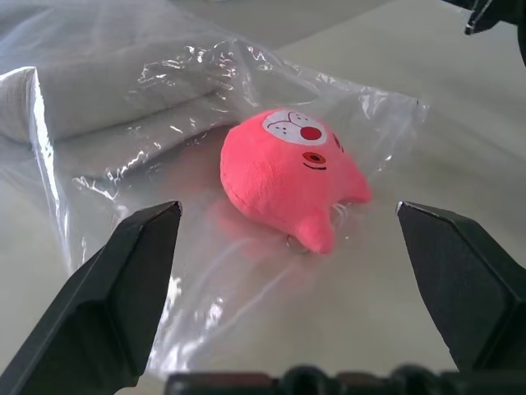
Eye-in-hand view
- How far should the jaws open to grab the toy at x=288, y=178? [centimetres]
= 7.4
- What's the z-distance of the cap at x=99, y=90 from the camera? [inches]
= 7.5
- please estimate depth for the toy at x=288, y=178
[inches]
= 6.7
